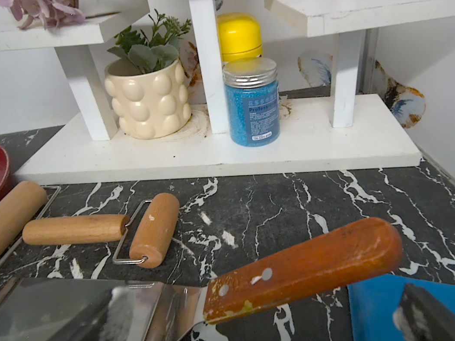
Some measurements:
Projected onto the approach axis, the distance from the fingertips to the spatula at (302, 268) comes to 0.043 m.
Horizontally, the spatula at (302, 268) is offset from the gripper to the right.
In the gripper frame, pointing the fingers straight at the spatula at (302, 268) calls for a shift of 0.018 m right and 0.036 m down.
